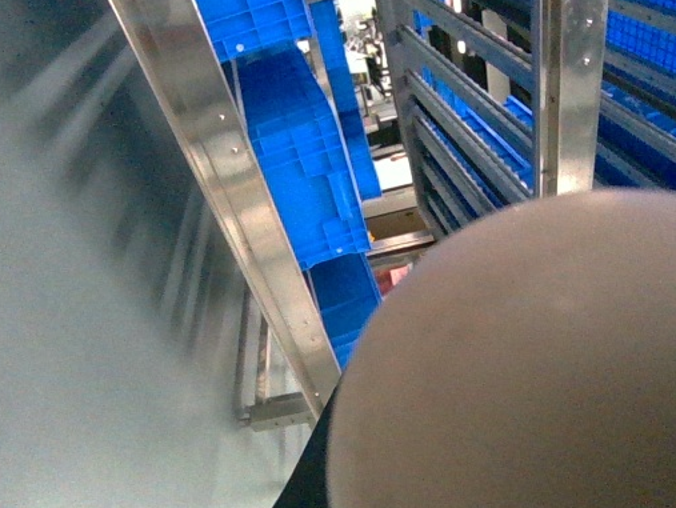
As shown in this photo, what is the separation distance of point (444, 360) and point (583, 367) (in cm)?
1.8

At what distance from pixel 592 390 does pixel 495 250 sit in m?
0.025

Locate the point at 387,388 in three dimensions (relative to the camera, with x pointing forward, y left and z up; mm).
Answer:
(79, -7, -20)

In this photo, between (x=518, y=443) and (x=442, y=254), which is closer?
(x=518, y=443)

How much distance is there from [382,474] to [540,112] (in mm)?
873

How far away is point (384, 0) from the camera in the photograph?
1409 mm

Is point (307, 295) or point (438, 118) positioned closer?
point (307, 295)

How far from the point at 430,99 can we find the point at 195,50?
0.819 meters

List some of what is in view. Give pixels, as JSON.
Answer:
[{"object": "tray", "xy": [344, 292]}]

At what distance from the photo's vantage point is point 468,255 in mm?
84

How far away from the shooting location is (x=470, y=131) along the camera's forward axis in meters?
1.290

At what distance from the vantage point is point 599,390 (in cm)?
6.4

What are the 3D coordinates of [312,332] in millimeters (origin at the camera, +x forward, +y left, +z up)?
(1138, 53, -166)

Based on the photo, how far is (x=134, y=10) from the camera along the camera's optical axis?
705 mm

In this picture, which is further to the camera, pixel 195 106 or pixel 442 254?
pixel 195 106

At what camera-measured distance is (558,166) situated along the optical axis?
91.6 cm

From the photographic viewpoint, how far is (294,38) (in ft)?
2.712

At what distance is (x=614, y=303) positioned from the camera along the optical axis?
0.225ft
